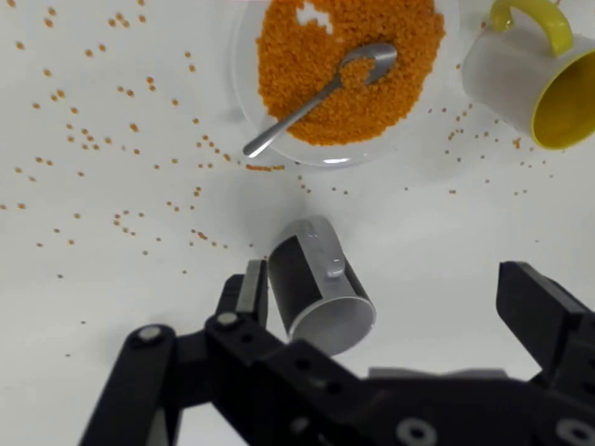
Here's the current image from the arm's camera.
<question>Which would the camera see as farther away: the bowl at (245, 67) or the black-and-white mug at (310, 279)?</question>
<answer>the black-and-white mug</answer>
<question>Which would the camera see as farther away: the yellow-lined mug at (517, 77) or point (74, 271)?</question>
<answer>point (74, 271)</answer>
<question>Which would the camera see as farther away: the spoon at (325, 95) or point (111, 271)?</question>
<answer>point (111, 271)</answer>
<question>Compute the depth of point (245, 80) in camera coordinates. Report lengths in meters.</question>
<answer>0.324 meters</answer>
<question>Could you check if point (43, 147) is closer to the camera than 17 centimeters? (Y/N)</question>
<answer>N</answer>
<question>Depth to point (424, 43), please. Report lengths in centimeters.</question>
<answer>33.6 centimeters</answer>
